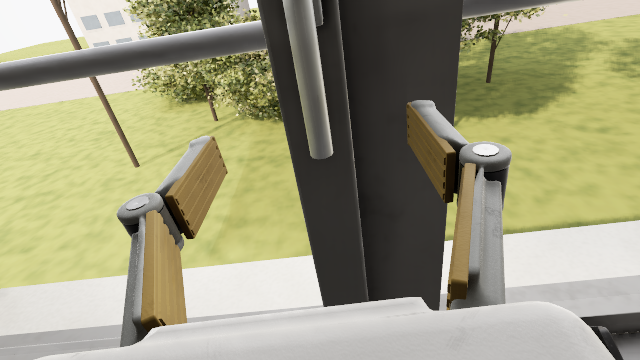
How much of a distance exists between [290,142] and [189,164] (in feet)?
0.535

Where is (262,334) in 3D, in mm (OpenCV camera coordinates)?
(-9, 25, 53)

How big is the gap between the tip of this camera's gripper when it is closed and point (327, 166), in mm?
152

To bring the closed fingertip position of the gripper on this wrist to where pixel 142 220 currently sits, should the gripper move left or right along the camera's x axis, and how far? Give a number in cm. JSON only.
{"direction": "left", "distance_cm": 6.1}

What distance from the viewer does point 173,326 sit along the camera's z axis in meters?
0.064

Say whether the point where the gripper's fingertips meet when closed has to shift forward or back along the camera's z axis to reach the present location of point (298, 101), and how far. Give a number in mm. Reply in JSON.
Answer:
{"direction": "forward", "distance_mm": 116}

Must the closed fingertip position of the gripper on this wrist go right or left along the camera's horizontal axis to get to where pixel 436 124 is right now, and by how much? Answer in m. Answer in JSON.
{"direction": "right", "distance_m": 0.055}

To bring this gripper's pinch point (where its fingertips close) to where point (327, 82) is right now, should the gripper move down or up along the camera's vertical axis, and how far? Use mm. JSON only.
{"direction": "up", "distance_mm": 67}

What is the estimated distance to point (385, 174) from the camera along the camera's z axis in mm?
377

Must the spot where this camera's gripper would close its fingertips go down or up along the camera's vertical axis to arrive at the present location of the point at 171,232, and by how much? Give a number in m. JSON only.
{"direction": "down", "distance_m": 0.038}

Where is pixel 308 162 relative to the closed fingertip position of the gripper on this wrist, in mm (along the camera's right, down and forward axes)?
(-7, -1, 149)

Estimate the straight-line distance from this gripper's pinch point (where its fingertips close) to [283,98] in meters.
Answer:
0.131

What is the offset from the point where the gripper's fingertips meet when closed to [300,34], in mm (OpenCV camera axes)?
(-8, -74, 31)

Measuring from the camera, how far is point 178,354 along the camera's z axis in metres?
0.052

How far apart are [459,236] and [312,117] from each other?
16.2cm

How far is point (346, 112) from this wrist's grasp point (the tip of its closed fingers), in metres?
0.133

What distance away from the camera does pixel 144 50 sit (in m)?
0.398

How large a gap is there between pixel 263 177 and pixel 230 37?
9099 mm

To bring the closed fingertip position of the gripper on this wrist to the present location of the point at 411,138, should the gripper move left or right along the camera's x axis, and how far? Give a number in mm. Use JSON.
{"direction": "right", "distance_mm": 52}

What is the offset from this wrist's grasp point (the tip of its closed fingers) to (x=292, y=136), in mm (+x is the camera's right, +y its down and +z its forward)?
(-21, -25, 134)
